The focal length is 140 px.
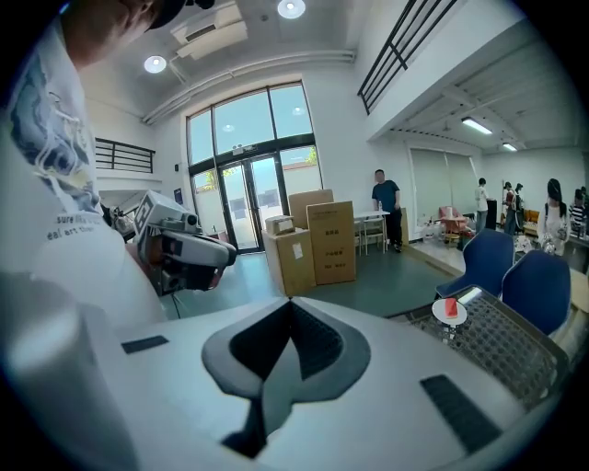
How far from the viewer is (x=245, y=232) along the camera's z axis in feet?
12.024

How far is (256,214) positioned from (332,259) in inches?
96.46

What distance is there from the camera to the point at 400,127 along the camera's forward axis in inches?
91.76

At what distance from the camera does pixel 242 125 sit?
2978 mm

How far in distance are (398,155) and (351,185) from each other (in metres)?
1.555

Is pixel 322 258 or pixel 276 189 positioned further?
pixel 276 189

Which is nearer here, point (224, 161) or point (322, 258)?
point (322, 258)

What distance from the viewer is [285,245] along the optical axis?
157.0cm

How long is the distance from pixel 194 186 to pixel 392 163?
5.359 m

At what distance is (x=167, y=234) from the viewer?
0.483 feet

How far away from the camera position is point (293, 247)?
1.620 meters

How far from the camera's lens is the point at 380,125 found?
2040mm

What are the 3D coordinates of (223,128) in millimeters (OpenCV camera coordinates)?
(-1959, -2896, 3015)

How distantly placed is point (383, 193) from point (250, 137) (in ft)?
11.347

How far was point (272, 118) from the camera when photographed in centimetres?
288.7

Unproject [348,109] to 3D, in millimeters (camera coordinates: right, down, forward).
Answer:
(1297, -3008, 2575)

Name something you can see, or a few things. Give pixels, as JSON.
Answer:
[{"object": "slice", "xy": [450, 309]}]
